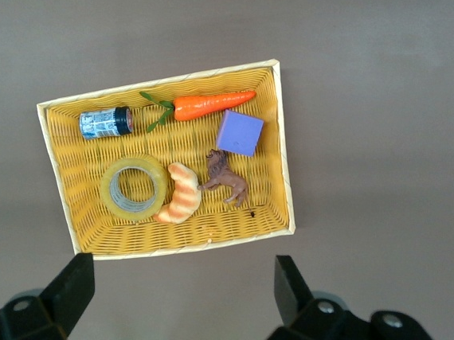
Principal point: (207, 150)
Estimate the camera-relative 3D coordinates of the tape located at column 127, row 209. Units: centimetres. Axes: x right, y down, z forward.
(-14.0, 10.2, 53.6)

